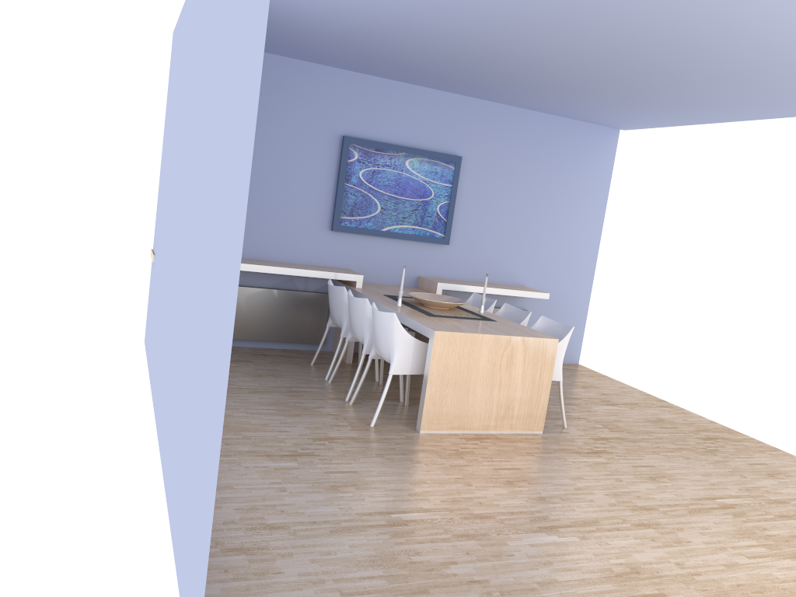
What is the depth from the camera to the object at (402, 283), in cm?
554.2
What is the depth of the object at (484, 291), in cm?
583.4
